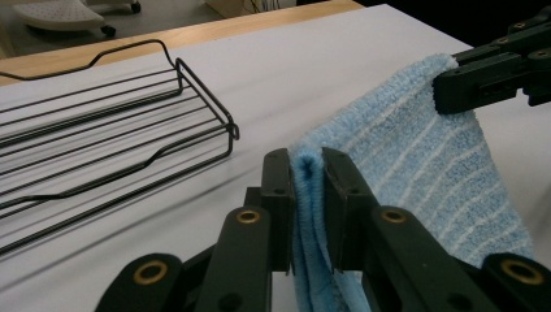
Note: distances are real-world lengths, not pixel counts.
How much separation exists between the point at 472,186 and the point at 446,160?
0.026m

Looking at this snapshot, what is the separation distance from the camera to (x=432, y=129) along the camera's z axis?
14.8 centimetres

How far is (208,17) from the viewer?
1.839 meters

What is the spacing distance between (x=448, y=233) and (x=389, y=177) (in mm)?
51

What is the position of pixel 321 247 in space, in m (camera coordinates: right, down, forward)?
(0.014, 0.028, 0.087)

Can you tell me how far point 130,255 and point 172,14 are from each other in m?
1.961

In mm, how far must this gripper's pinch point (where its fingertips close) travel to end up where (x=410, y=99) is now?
70

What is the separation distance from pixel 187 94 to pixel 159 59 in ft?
0.277

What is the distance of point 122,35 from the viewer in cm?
155.6

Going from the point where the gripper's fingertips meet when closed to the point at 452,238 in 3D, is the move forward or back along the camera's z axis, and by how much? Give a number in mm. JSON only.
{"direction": "forward", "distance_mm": 31}

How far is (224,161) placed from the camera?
0.258 m

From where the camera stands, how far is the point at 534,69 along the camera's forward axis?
0.137 m

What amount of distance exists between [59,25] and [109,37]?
22.1 cm

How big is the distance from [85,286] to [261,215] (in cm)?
17.3

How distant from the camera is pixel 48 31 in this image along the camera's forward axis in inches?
58.02

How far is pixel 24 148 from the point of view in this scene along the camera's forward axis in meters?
0.242

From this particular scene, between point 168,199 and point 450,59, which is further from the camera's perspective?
point 168,199

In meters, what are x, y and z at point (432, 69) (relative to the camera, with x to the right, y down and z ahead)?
(0.079, -0.044, 0.143)

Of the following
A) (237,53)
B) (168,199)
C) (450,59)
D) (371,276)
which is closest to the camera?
(371,276)

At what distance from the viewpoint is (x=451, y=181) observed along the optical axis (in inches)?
6.03

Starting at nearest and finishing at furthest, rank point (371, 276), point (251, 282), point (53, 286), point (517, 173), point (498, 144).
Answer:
point (251, 282) → point (371, 276) → point (53, 286) → point (517, 173) → point (498, 144)

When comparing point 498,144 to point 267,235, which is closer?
point 267,235

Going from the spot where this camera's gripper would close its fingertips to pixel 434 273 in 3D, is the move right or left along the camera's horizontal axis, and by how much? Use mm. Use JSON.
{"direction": "right", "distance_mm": 19}

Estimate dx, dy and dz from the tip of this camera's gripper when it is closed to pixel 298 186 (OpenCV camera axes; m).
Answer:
(-0.002, 0.002, -0.021)

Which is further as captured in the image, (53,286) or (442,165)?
(53,286)

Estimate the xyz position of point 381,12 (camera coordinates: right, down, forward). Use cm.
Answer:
(21.2, -29.0, 56.4)

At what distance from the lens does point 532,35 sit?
0.150m
